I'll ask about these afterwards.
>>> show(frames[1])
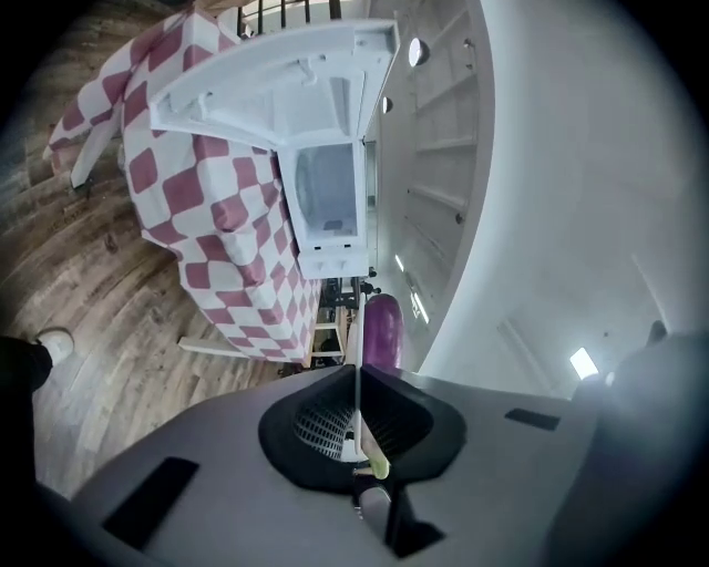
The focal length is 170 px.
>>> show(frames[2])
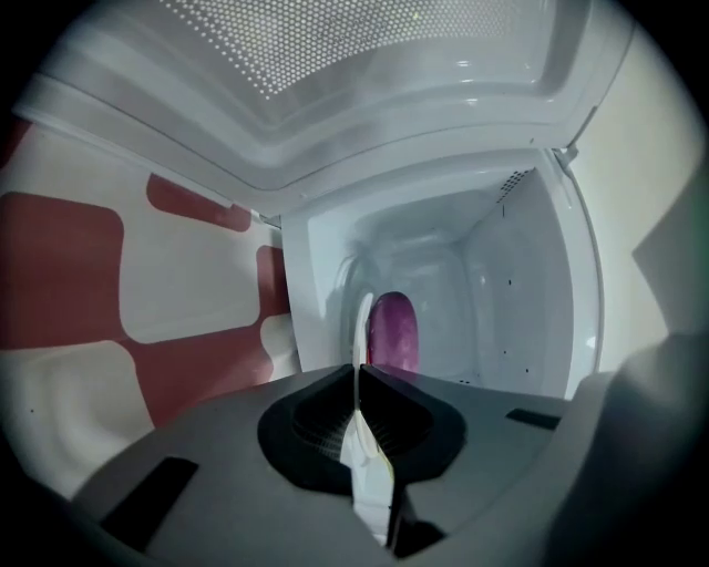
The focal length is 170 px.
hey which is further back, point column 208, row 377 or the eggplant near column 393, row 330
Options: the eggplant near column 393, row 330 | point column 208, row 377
the eggplant near column 393, row 330
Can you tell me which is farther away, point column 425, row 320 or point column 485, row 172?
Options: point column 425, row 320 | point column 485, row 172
point column 425, row 320
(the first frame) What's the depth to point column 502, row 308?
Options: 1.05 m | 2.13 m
2.13 m
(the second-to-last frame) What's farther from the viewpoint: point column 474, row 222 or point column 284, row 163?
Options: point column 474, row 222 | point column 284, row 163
point column 474, row 222
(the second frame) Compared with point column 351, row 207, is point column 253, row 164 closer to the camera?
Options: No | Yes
Yes
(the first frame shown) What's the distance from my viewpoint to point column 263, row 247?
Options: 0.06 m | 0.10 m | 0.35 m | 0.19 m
0.35 m
